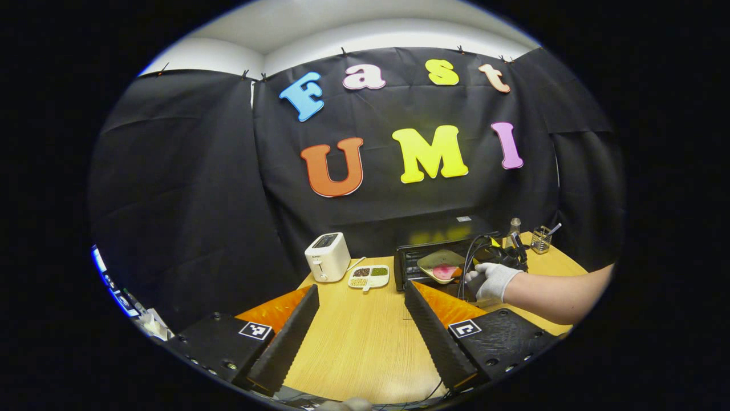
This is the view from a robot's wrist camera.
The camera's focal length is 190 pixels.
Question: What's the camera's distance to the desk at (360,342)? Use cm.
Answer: The camera is 32.5 centimeters from the desk at (360,342).

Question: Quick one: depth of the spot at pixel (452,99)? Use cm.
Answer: I'd say 66.9 centimeters.

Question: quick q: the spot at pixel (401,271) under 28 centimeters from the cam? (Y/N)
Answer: N.

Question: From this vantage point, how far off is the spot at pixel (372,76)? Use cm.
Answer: It's roughly 69.5 centimeters from the lens.

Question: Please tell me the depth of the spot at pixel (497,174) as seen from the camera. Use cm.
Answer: That's 69.0 centimeters.

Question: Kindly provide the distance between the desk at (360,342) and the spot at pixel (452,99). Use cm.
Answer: About 114.3 centimeters, straight-line.

